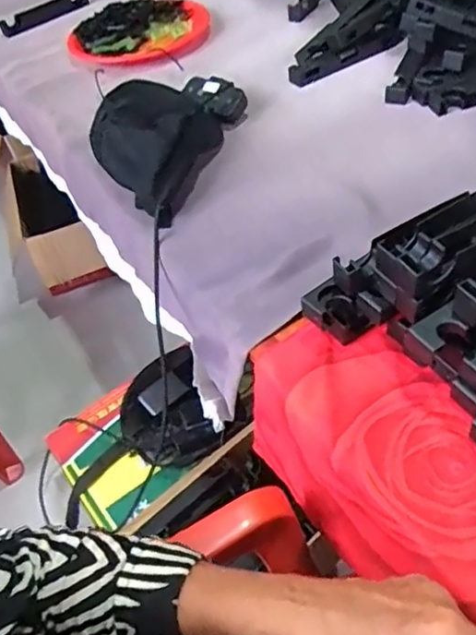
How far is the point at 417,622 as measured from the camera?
0.284m

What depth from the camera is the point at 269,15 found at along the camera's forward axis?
43.37 inches

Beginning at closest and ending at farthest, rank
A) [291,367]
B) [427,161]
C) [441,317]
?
[441,317] < [291,367] < [427,161]

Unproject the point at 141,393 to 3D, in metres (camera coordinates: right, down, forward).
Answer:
(-0.172, 0.135, 1.035)

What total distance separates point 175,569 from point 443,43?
80.9 cm

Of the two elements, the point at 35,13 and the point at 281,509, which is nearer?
the point at 281,509

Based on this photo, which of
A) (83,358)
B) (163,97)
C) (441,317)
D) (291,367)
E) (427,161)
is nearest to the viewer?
(441,317)

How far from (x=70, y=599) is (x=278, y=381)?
9.74 inches

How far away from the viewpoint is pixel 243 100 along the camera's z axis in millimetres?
810

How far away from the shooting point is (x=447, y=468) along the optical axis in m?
0.446

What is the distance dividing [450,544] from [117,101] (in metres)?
0.642

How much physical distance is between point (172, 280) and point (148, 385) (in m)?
0.456

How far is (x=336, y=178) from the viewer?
0.678m

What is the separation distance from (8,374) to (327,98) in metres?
1.014

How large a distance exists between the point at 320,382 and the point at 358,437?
61 mm

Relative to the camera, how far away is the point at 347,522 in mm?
501

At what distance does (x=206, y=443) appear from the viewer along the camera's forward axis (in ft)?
3.173

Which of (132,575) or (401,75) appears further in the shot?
(401,75)

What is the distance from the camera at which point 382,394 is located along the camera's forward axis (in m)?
0.496

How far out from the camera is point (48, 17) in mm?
1241

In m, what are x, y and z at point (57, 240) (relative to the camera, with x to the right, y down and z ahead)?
(-0.418, -0.180, 1.337)

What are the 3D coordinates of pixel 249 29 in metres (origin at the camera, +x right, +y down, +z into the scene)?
(0.022, -0.552, 1.081)

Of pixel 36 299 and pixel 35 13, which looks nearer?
pixel 35 13
